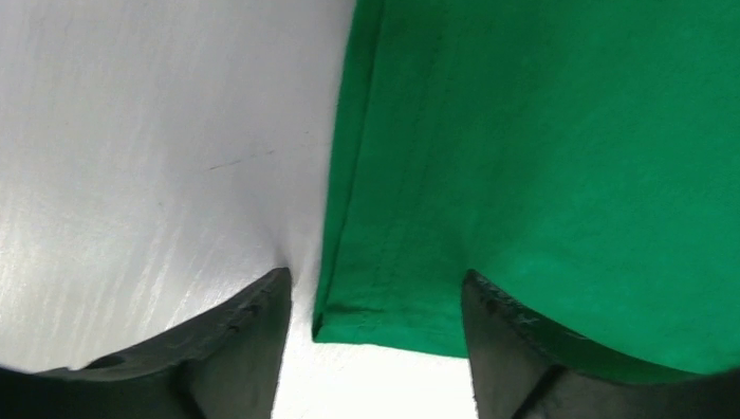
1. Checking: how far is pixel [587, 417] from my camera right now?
About 5.6 centimetres
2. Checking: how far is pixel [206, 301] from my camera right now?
About 15.6 centimetres
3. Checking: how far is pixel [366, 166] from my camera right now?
About 13.3 centimetres
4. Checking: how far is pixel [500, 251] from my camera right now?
About 14.8 centimetres
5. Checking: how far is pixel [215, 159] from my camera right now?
About 13.1 centimetres
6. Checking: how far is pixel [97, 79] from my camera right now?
About 12.0 centimetres
